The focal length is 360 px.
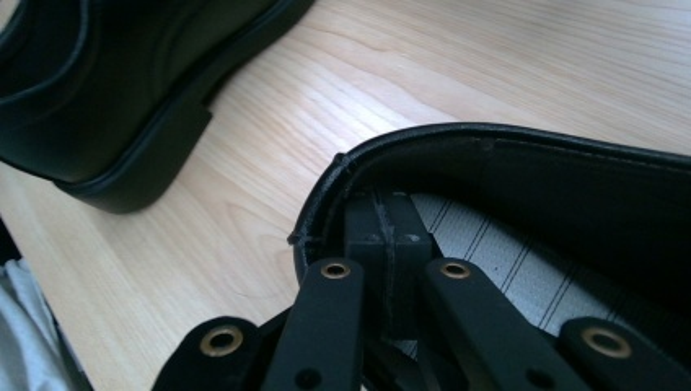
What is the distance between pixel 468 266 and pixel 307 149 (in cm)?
14.5

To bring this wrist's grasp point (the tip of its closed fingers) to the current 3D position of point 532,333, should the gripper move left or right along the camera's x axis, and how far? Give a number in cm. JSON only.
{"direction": "right", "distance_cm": 2.0}

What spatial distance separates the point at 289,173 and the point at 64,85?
112 millimetres

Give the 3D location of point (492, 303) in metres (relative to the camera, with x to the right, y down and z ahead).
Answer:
(0.026, 0.019, 0.061)

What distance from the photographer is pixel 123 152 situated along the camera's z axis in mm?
200

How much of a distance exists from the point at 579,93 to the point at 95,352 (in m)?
0.296

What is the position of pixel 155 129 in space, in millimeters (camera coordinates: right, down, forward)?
(-110, -38, 204)

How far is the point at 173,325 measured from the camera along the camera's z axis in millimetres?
195

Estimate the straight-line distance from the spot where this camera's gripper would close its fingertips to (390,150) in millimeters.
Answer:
21

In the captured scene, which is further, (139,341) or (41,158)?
(139,341)

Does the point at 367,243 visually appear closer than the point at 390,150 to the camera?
Yes

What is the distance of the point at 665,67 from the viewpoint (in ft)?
0.514

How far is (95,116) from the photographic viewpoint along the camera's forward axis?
0.579 feet

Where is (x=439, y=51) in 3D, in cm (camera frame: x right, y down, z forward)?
(5.3, -8.0, 19.7)

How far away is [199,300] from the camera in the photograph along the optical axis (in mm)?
195

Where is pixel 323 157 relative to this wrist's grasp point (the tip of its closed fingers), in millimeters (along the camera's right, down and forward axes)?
(-21, -28, 87)

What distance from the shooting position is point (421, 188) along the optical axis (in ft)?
0.515

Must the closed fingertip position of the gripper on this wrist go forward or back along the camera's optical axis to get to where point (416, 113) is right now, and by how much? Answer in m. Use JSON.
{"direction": "forward", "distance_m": 0.077}

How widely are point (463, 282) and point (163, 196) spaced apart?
213mm

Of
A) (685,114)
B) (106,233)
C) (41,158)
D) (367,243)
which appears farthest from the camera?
(106,233)

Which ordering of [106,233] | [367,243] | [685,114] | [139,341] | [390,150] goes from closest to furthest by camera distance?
1. [367,243]
2. [390,150]
3. [685,114]
4. [139,341]
5. [106,233]

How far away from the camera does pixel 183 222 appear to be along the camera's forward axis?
21.6 cm

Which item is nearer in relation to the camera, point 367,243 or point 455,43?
point 367,243

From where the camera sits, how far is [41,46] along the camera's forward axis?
0.203m

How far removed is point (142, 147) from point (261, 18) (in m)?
0.108

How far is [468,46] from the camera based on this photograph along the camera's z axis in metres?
0.192

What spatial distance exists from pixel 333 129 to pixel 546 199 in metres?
0.121
